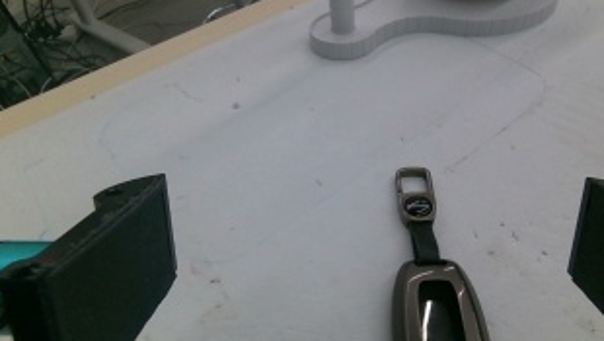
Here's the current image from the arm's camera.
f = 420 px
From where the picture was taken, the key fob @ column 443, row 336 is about 18.3cm away.
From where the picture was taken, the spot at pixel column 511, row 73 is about 31.4cm away.
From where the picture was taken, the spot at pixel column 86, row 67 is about 154.8cm away.
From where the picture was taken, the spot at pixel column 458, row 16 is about 34.9cm away.
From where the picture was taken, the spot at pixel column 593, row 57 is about 31.6cm away.
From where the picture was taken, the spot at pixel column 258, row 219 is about 25.2cm away.
